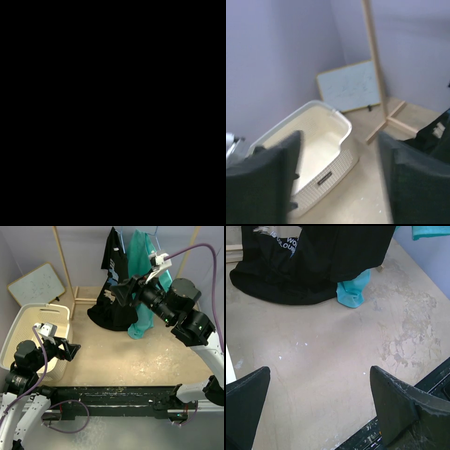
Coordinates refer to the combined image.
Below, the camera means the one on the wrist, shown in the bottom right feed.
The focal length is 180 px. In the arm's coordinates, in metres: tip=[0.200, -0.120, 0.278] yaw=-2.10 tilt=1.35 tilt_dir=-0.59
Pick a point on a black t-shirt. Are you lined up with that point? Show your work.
Black t-shirt: at (304, 264)
Going straight down, the gripper lands at: (289, 413)
Offset right in the picture ≈ -0.007 m, ignoring height (the point only appears right of the landing spot because of the viewpoint)
Offset up in the picture ≈ 0.324 m
Picture right, in the arm's axes = (cos(yaw), sin(yaw)) = (cos(-2.10), sin(-2.10)) = (-0.505, -0.863)
Picture up, in the arm's axes = (-sin(yaw), cos(yaw)) = (0.863, -0.505)
Move = offset right * picture right + offset up * picture up = -0.007 * (-0.505, -0.863) + 0.324 * (0.863, -0.505) = (0.283, -0.158) m
New position = tip + move = (0.200, -0.120) + (0.283, -0.158) = (0.483, -0.278) m
Length of the move = sqrt(0.283^2 + (-0.158)^2) = 0.324 m
Lined up (within 0.02 m)? 0.324 >= 0.02, so no
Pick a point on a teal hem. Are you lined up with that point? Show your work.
Teal hem: at (353, 291)
Going straight down, the gripper lands at: (289, 413)
Offset right in the picture ≈ 0.153 m
Offset up in the picture ≈ 0.349 m
Picture right, in the arm's axes = (cos(yaw), sin(yaw)) = (cos(-2.10), sin(-2.10)) = (-0.505, -0.863)
Picture up, in the arm's axes = (-sin(yaw), cos(yaw)) = (0.863, -0.505)
Move = offset right * picture right + offset up * picture up = 0.153 * (-0.505, -0.863) + 0.349 * (0.863, -0.505) = (0.224, -0.308) m
New position = tip + move = (0.200, -0.120) + (0.224, -0.308) = (0.424, -0.428) m
Length of the move = sqrt(0.224^2 + (-0.308)^2) = 0.381 m
Lined up (within 0.02 m)? 0.381 >= 0.02, so no
